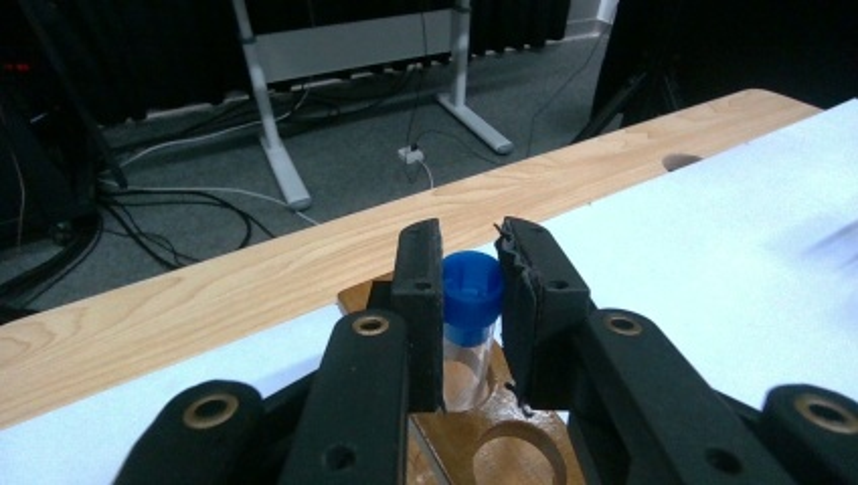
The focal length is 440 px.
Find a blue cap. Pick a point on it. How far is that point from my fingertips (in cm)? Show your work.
Where the fingertips would meet: at (466, 272), depth ~ 11.4 cm
Blue cap: at (472, 267), depth ~ 9.8 cm
Forward = object depth - fingertip depth = 9.8 - 11.4 = -1.6 cm
Right of the fingertips ~ 0.0 cm
Down from the fingertips ~ -0.2 cm
Distance = sqrt(forward**2 + right**2 + down**2) = sqrt((-1.6)**2 + 0.0**2 + (-0.2)**2) = 1.6 cm
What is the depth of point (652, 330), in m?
0.068
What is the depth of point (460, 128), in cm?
173.3
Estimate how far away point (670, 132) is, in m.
0.459
